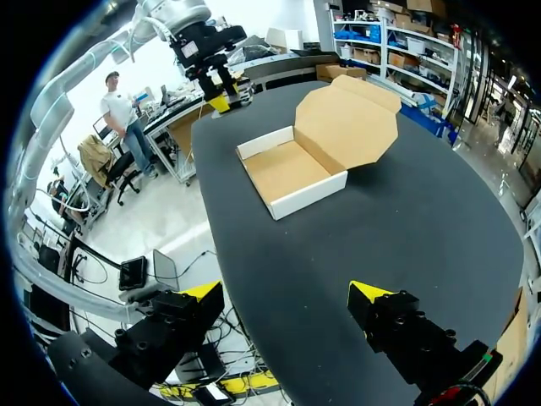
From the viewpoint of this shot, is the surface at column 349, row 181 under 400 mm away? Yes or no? Yes
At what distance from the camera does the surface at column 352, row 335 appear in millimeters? About 183 mm
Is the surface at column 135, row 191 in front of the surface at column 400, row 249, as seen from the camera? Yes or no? No
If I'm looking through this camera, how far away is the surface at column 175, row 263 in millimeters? About 1024 mm
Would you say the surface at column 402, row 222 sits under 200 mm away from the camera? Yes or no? No
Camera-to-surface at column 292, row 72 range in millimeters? About 1702 mm
